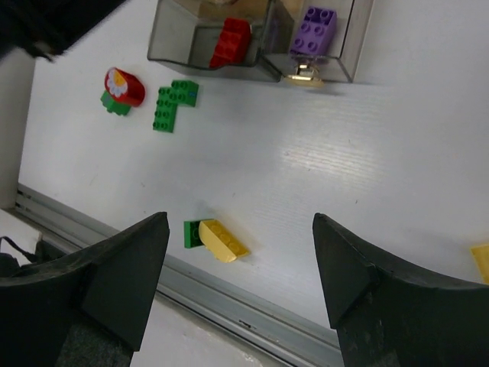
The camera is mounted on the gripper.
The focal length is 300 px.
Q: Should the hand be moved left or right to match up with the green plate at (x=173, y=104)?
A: left
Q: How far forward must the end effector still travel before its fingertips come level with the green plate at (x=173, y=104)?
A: approximately 27.1 centimetres
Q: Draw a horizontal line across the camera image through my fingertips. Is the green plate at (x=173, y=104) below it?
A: no
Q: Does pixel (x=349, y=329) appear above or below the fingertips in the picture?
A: below
